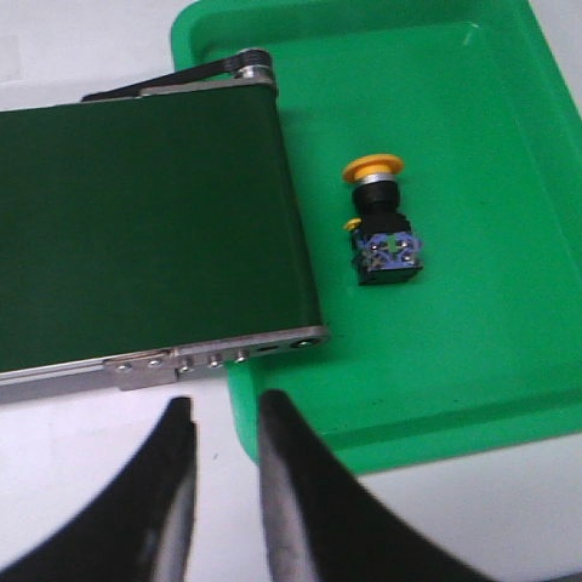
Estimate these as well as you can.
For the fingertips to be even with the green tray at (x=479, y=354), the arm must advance 0.230 m.
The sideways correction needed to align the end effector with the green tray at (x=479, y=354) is 0.150 m to the right.
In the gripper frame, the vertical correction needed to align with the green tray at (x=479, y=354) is 0.102 m down.
